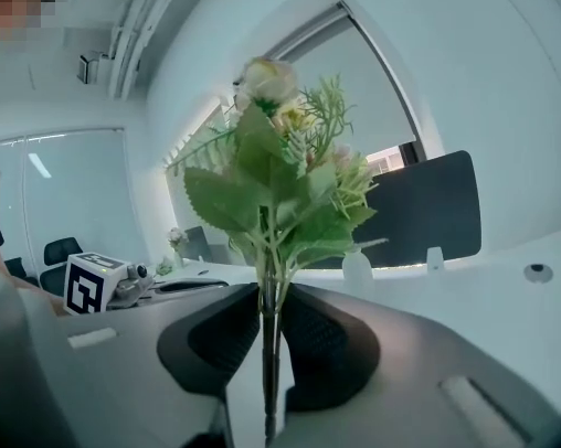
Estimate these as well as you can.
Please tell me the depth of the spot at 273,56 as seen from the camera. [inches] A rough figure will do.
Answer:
23 inches
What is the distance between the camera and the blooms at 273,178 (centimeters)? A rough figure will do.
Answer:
9 centimeters
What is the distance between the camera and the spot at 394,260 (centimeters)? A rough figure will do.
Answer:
37 centimeters
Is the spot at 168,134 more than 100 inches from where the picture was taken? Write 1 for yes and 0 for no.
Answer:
0
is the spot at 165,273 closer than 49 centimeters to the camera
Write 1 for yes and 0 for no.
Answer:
0
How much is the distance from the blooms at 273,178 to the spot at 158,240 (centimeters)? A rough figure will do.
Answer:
199 centimeters
